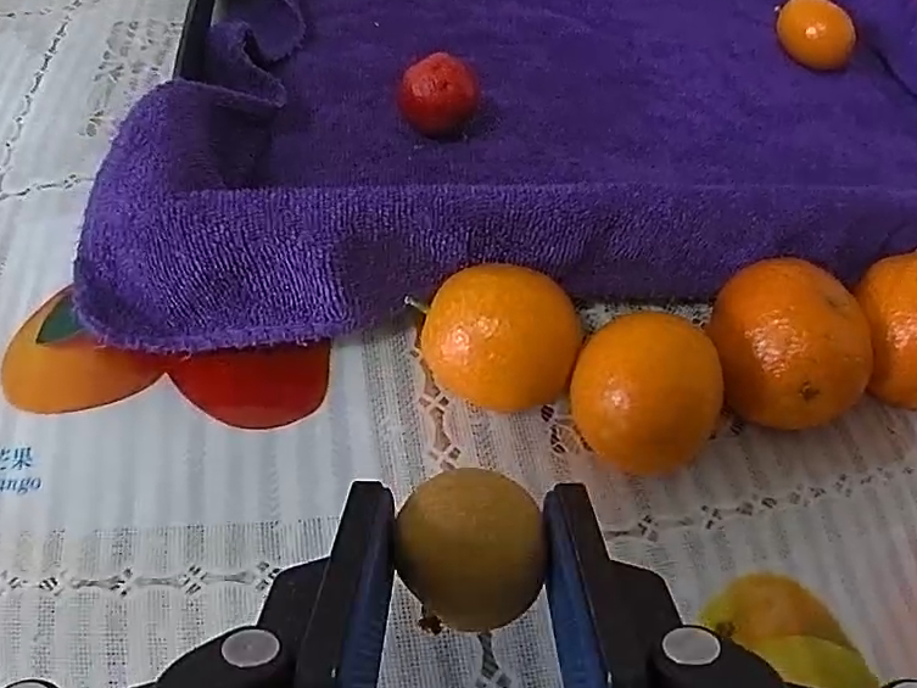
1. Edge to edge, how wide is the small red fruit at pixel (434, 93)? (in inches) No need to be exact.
1 in
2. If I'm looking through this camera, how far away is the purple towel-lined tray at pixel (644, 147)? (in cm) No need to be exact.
23 cm
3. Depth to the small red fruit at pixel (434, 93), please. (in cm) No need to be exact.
21 cm
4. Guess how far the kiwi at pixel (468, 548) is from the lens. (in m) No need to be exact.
0.10 m
